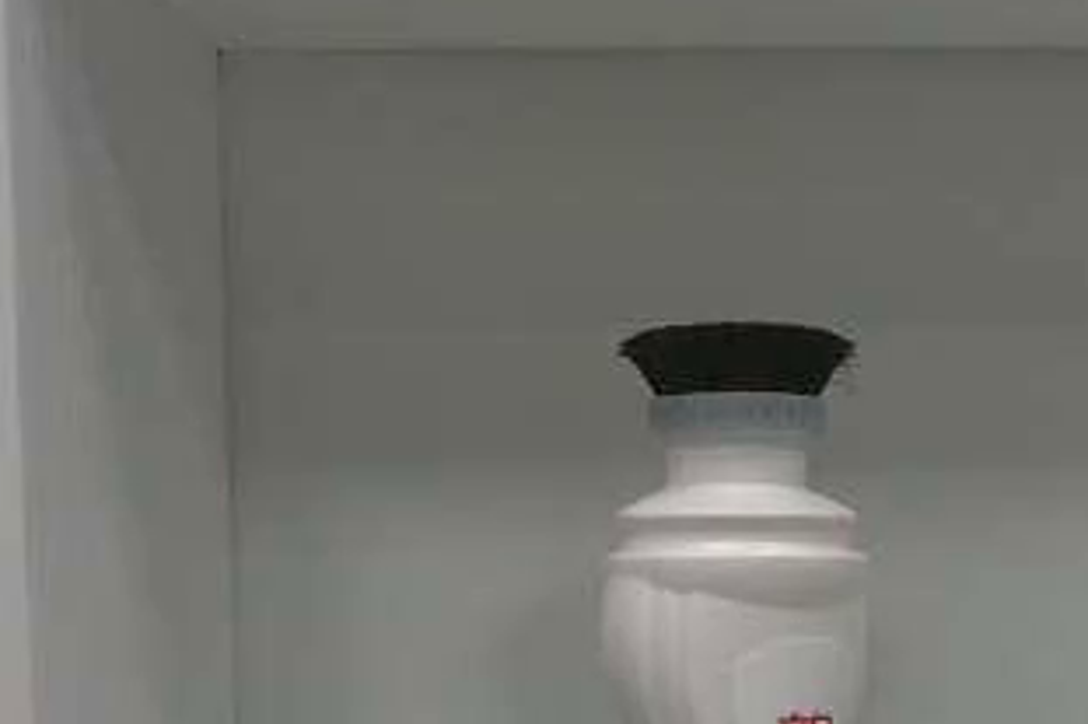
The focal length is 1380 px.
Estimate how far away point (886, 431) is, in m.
0.273
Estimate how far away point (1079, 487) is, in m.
0.275
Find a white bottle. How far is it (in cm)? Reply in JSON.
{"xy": [736, 652], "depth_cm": 19.1}
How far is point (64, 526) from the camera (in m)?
0.184
